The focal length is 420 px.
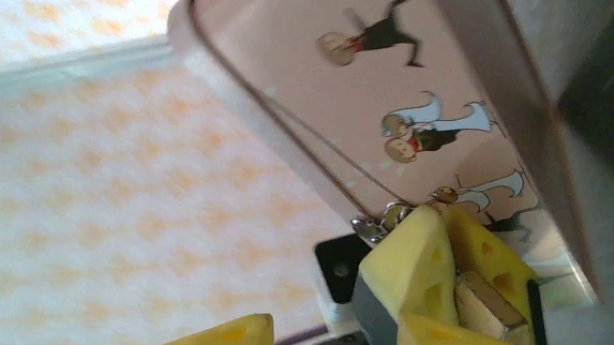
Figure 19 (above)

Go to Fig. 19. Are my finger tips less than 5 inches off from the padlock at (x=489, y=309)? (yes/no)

Yes.

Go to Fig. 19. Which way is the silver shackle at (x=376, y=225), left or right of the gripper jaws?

Right.

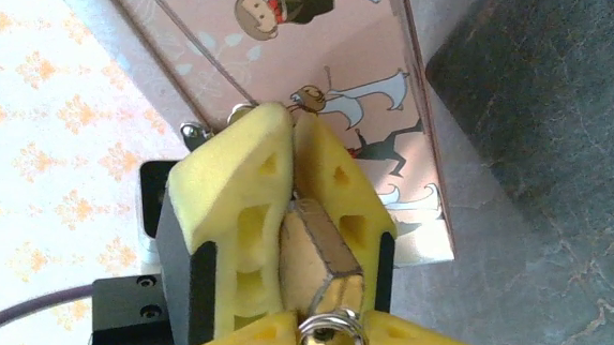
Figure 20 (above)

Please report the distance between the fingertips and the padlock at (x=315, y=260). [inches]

0.7 inches.

